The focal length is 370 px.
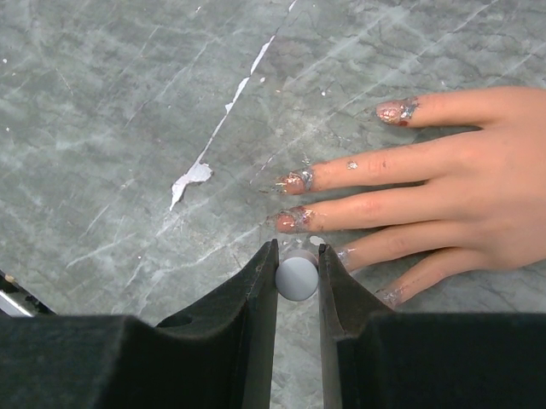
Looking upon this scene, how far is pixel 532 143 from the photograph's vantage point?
148 millimetres

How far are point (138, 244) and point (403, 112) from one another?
0.564 ft

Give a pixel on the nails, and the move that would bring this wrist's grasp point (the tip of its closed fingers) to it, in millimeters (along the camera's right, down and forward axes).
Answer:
(391, 111), offset (48, -64, 29)

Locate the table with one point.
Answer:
(72, 128)

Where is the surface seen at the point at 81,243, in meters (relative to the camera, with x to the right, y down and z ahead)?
(-0.120, 0.024, 0.246)

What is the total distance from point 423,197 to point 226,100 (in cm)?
12.4

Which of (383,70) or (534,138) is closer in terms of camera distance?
(534,138)

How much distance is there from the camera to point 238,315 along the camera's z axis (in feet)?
0.255

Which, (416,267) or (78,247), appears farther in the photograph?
(78,247)

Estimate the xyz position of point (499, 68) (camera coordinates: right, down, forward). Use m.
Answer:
(0.118, -0.071, 0.180)

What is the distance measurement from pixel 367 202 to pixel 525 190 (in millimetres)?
69

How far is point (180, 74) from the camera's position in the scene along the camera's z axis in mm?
227

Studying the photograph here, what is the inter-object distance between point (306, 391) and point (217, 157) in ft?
0.474

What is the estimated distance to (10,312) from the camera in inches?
10.18

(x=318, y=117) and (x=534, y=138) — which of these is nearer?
(x=534, y=138)

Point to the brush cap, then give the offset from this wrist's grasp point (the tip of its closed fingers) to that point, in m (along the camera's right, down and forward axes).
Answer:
(297,278), offset (-0.001, 0.010, -0.007)

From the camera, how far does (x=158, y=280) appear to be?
233 millimetres

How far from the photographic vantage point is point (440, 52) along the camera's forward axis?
0.187 meters

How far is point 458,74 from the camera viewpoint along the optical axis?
18.5cm

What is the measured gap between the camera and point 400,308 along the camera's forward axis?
195 millimetres
